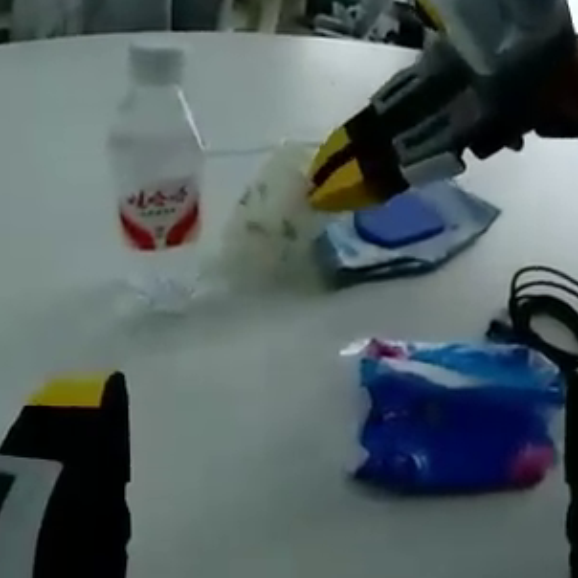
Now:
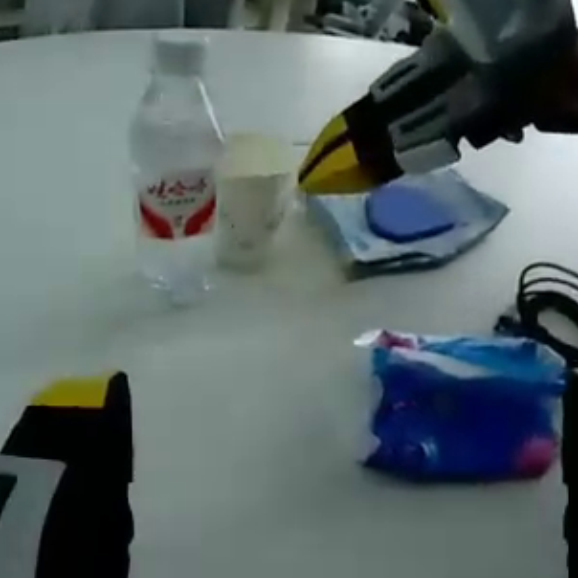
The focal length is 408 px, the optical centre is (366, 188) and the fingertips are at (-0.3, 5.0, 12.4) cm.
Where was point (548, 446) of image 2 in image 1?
[544, 454]
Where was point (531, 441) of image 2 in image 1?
[525, 449]
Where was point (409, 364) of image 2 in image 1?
[398, 375]
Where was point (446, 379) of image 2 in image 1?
[436, 389]
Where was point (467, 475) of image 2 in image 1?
[459, 486]
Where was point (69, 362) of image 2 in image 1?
[59, 367]
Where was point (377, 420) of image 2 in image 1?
[366, 431]
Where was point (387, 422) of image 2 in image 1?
[377, 433]
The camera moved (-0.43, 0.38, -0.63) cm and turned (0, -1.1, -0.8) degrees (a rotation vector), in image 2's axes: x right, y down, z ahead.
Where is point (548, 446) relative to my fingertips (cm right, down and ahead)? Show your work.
Same point in image 1: (544, 454)
Lens distortion: too large to triangulate
Depth ≈ 19.8 cm
Right of the camera ≈ 11.4 cm
Down from the camera ≈ 16.1 cm
Offset = (right, down, depth) - fingertips = (11.4, 16.1, 19.8) - (-0.3, 5.0, 12.4) = (11.7, 11.1, 7.4) cm
Is that point where the fingertips would close? no
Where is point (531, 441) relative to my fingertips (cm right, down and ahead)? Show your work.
Same point in image 1: (525, 449)
Lens distortion: too large to triangulate
Depth ≈ 19.9 cm
Right of the camera ≈ 10.1 cm
Down from the camera ≈ 15.4 cm
Offset = (right, down, depth) - fingertips = (10.1, 15.4, 19.9) - (-0.3, 5.0, 12.4) = (10.4, 10.4, 7.5) cm
Is that point where the fingertips would close? no
